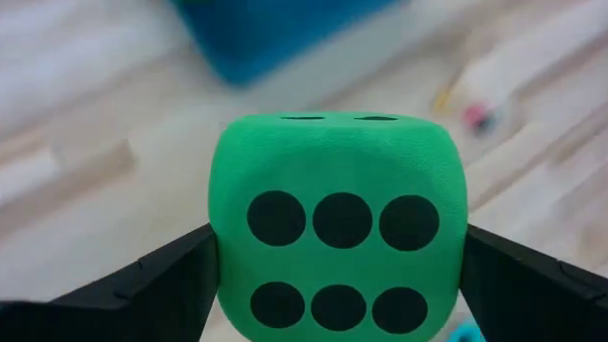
- I'd like to know which is nearer the camera: the surface at (x=601, y=81) or the surface at (x=140, y=134).
- the surface at (x=140, y=134)
- Which is nearest the camera out of the surface at (x=247, y=47) and the surface at (x=378, y=289)?
- the surface at (x=378, y=289)
- Which lies at the greater depth: the surface at (x=490, y=104) or the surface at (x=16, y=13)?
- the surface at (x=490, y=104)
- dist the surface at (x=539, y=42) to the surface at (x=601, y=81)?
- about 9.4 cm
- How far does the surface at (x=539, y=42) lie from the point of view of this shot?
- about 35.7 cm
